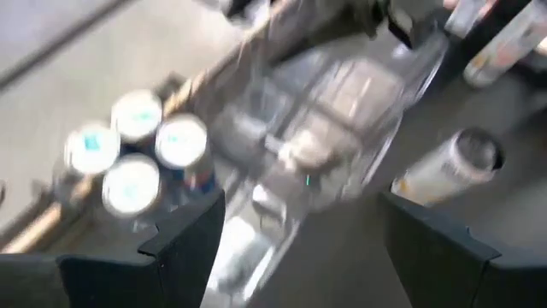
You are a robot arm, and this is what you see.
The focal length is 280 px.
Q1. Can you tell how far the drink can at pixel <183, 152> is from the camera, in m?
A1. 0.29 m.

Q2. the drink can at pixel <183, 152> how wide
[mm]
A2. 52 mm.

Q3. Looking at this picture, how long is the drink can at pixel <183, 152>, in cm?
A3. 9 cm.

